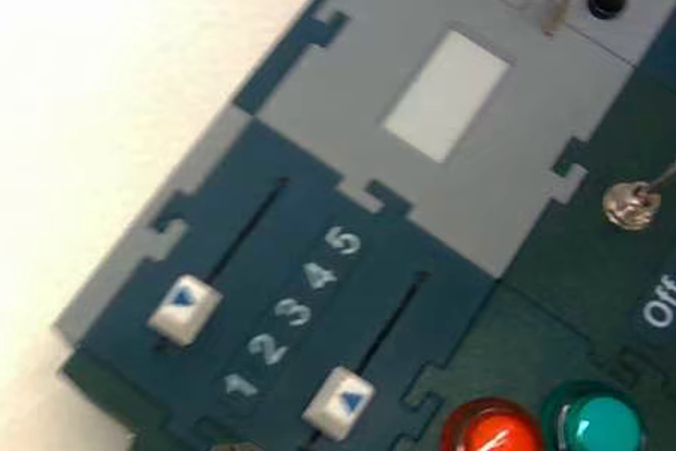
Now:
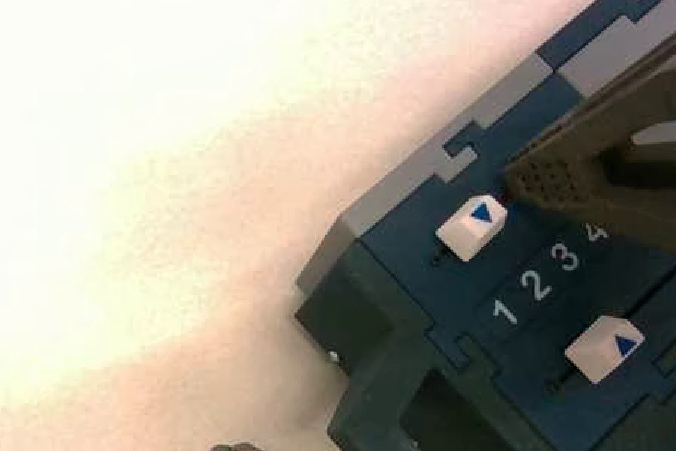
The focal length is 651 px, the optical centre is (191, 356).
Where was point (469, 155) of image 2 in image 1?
[180, 226]
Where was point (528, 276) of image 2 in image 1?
[259, 341]
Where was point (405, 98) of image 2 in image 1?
[169, 144]
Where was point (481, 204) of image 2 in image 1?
[182, 288]
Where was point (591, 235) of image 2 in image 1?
[316, 283]
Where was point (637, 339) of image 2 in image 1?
[365, 392]
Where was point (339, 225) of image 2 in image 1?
[55, 338]
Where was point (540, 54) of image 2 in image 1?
[238, 103]
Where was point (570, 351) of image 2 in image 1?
[307, 414]
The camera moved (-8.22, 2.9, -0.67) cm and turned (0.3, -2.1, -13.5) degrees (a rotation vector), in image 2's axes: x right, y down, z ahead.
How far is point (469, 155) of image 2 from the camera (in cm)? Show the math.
Match in image 1: (180, 226)
Lens distortion: small
With the camera's turn undone = (180, 226) rotated by (-0.3, 2.1, 13.5) degrees = (234, 233)
Parallax in x = 234 - 469 = -235 px
Pixels from centre = 234 - 191 = 43 px
Depth = (focal length · move right - pixels from centre · move ahead) / parallax = (651 · (-8.22) - 43 · (-0.67)) / (-235) = (-5351.22 - (-28.81)) / (-235) = -5322.41 / (-235) = 22.6 cm
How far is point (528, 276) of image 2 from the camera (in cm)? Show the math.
Match in image 1: (259, 341)
Lens distortion: small
With the camera's turn undone = (259, 341) rotated by (-0.3, 2.1, 13.5) degrees = (284, 363)
Parallax in x = 284 - 528 = -244 px
Pixels from centre = 284 - 191 = 93 px
Depth = (focal length · move right - pixels from centre · move ahead) / parallax = (651 · (-8.22) - 93 · (-0.67)) / (-244) = (-5351.22 - (-62.31)) / (-244) = -5288.91 / (-244) = 21.7 cm
